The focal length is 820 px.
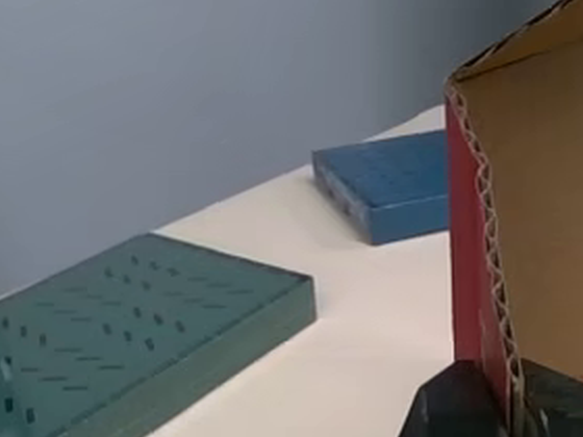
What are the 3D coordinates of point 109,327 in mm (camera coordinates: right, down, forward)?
(-103, 64, 489)

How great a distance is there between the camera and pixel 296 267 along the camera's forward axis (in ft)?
1.95

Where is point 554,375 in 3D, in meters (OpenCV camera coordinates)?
(0.026, 0.016, 0.078)

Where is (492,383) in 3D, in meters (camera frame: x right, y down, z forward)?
(0.020, 0.017, 0.079)

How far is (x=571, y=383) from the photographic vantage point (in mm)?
77

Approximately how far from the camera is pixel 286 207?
715mm

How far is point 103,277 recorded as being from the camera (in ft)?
1.83

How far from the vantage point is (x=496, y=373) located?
0.260 feet

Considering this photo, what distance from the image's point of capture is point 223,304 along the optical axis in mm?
495

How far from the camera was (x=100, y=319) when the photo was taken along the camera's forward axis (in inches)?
19.74

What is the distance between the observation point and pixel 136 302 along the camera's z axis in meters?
0.51

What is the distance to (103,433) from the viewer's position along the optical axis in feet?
1.32
